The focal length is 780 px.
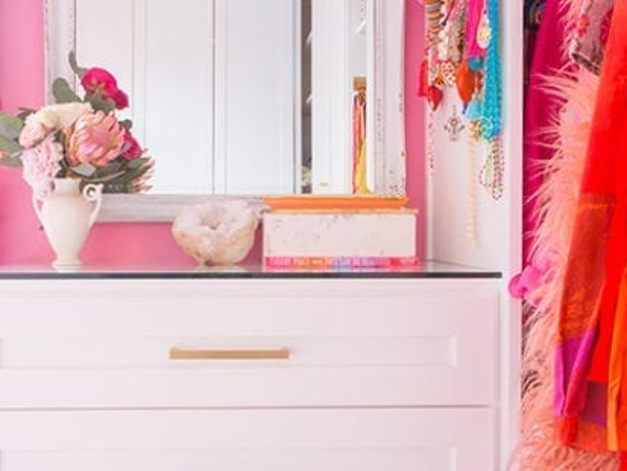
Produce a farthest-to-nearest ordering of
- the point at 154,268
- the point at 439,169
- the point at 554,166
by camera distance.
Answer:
the point at 439,169 > the point at 154,268 > the point at 554,166

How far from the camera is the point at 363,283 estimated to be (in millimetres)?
1307

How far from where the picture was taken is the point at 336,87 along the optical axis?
181 cm

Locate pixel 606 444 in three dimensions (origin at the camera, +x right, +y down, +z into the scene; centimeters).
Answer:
(38, 27, 105)

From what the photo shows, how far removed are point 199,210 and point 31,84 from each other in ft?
1.65

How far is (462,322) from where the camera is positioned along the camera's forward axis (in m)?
1.32

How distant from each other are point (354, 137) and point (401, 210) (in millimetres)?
378

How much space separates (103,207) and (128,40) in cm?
38

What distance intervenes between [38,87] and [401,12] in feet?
2.76

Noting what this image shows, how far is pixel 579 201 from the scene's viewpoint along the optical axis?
3.39 ft

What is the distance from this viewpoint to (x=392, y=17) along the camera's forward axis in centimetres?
180

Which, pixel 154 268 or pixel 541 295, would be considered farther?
pixel 154 268

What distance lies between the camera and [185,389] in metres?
1.26

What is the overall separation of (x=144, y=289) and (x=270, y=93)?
2.22 feet

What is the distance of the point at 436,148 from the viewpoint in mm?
1744

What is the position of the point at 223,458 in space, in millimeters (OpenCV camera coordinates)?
(-148, 367, 1278)

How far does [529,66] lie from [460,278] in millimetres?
382

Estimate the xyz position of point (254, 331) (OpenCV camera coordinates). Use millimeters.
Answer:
(-98, 159, 1280)

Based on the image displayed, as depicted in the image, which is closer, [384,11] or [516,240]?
[516,240]

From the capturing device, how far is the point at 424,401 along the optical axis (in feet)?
4.30

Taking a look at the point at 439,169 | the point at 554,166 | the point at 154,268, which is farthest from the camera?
the point at 439,169

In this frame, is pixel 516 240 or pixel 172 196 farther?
pixel 172 196

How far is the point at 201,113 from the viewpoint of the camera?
1744 mm
